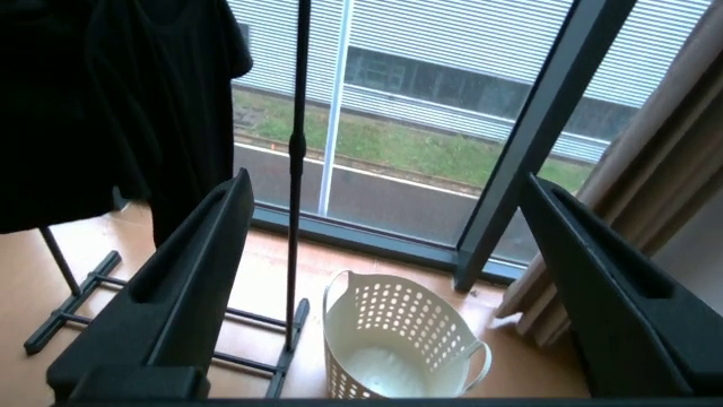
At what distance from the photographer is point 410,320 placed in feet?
3.950

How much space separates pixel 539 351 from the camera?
133.7 centimetres

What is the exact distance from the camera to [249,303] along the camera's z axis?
1.283 meters

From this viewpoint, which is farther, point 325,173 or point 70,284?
point 325,173

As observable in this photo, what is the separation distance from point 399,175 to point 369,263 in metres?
0.398

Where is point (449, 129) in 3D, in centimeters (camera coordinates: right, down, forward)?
(33.8, -29.0, 140.6)

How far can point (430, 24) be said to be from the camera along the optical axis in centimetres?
116.3

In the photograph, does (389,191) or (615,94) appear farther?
(389,191)

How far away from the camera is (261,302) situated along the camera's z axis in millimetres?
1295

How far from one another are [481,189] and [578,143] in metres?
0.430

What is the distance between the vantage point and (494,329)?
137.0 cm

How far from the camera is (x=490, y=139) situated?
140.1 cm

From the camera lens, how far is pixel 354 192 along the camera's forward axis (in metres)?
1.637

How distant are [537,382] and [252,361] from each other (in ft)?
3.145

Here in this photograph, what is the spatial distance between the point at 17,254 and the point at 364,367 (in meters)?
1.285

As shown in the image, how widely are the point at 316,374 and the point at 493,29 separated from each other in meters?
1.225

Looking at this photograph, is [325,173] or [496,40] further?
[325,173]

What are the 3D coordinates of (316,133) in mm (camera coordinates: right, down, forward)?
(-180, -287, 1481)

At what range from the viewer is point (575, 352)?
135.4cm

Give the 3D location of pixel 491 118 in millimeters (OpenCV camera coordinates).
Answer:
(482, -320, 1345)

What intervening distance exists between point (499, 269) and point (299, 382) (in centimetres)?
89.3
